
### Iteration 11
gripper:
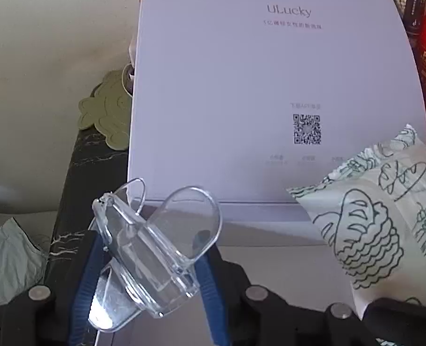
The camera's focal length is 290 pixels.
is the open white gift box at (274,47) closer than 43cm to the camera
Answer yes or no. Yes
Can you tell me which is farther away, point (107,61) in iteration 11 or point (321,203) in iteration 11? Point (107,61) in iteration 11

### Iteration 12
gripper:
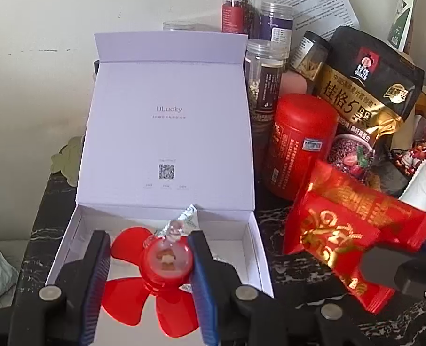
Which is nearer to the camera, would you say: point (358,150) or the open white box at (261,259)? The open white box at (261,259)
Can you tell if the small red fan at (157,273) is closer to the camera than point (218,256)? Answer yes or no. Yes
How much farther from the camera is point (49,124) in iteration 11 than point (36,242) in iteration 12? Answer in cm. 10cm
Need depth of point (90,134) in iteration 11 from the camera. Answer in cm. 30cm

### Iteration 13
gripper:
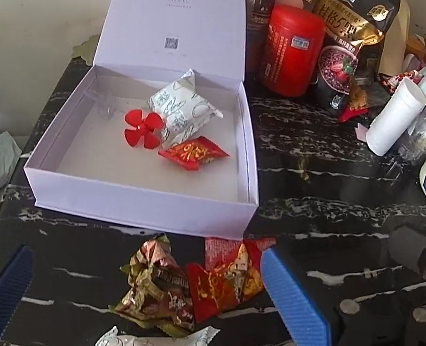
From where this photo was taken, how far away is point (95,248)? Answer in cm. 26cm
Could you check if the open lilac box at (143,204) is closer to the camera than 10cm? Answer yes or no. No
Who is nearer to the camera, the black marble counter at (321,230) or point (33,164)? Point (33,164)

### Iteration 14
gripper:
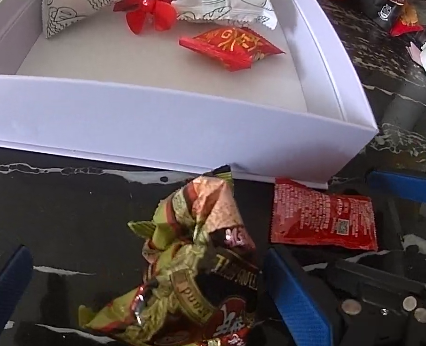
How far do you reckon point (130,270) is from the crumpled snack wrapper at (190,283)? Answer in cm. 7cm
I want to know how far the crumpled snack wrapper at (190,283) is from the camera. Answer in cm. 7cm
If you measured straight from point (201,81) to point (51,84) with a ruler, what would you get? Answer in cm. 11cm
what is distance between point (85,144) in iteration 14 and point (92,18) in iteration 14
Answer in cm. 14cm
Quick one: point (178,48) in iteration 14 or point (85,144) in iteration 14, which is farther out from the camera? Point (178,48) in iteration 14
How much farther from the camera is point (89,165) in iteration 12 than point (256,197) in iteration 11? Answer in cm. 17cm
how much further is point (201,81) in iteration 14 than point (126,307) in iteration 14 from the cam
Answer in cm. 12cm
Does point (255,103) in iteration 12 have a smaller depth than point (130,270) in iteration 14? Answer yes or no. No
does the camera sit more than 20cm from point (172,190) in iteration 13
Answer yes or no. Yes
